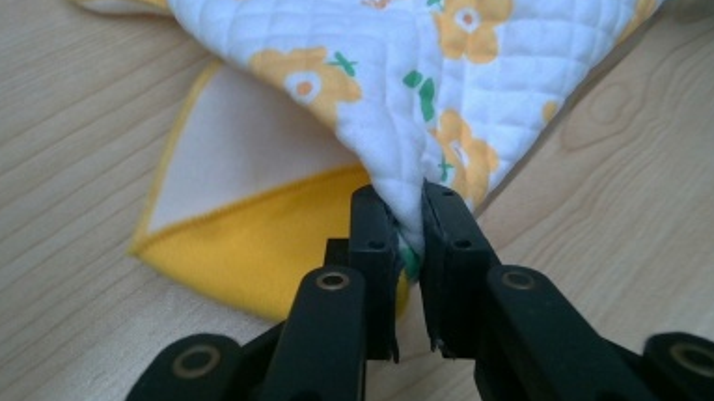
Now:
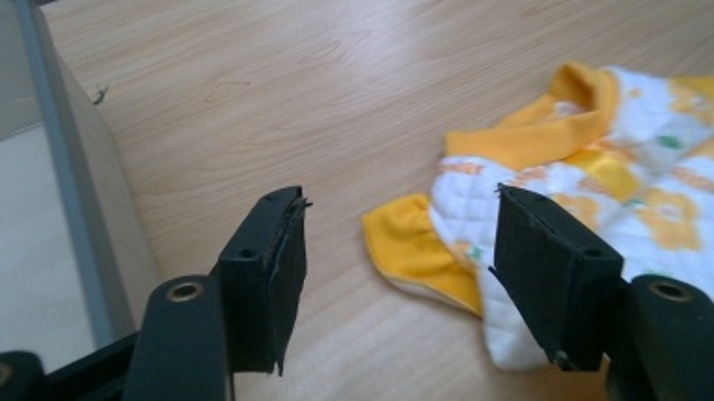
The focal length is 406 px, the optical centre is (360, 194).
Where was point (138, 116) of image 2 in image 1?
out of view
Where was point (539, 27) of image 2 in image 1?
out of view
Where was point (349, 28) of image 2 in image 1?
out of view
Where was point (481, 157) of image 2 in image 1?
out of view
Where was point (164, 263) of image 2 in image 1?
out of view
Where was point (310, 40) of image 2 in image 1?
out of view
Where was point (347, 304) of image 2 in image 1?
[111, 124]
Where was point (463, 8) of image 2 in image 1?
out of view
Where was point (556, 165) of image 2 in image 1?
out of view
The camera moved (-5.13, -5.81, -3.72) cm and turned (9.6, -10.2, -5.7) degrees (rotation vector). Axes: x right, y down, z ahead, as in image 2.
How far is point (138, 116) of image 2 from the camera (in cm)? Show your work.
Same point in image 1: out of view, so can't triangulate
Depth ≈ 25.9 cm
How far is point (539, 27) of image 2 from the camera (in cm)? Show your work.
Same point in image 1: out of view, so can't triangulate
Depth ≈ 29.7 cm
